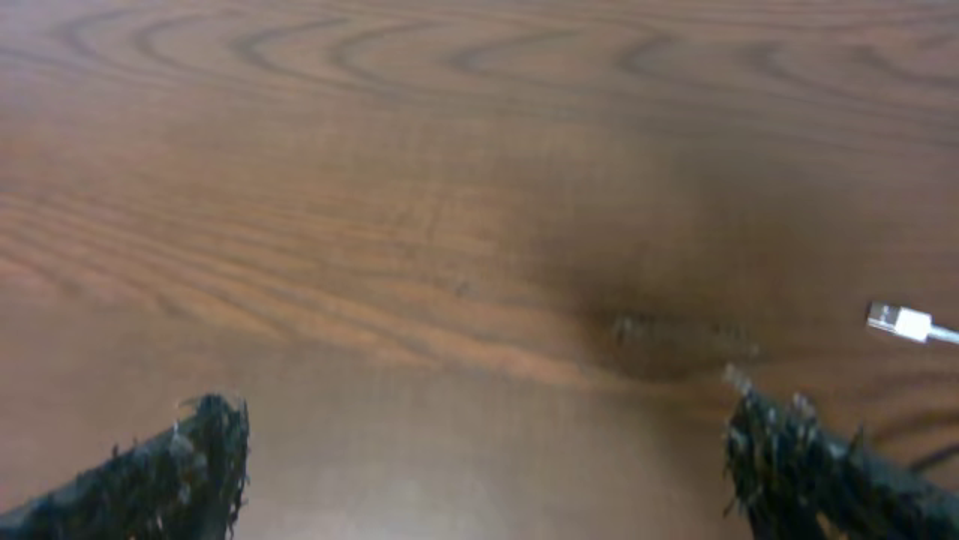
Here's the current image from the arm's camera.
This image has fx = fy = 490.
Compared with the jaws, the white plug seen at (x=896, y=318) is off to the right.
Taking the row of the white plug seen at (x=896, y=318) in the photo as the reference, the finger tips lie below it.
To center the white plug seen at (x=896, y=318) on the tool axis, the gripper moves 240 mm right and 70 mm down.
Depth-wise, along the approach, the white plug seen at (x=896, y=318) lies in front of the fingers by 168 mm.
